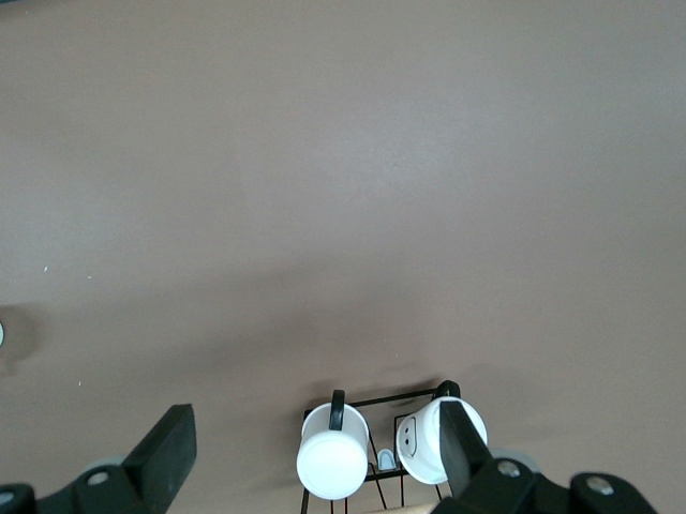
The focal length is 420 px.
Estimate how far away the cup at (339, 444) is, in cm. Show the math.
Physical span: about 8.3 cm
Edge pixels: (302, 443), (367, 446)
Span in the image = sqrt((367 - 302)^2 + (446 - 443)^2) = 65 px
Distance from the camera = focal length * physical span / span in the image = 420 * 8.3 / 65 = 53.6 cm
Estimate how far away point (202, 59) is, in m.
0.575
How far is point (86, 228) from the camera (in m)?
0.606
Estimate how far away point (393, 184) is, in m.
0.598
